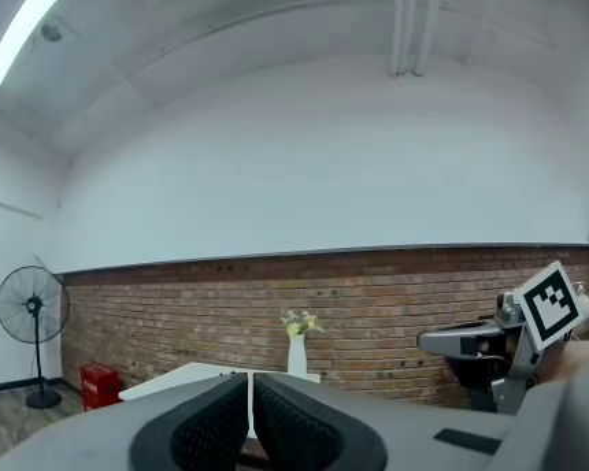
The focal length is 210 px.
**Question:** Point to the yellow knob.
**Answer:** No yellow knob in view

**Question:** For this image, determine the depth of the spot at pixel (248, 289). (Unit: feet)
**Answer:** 4.0 feet

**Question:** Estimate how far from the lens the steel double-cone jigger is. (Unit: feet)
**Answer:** No steel double-cone jigger in view

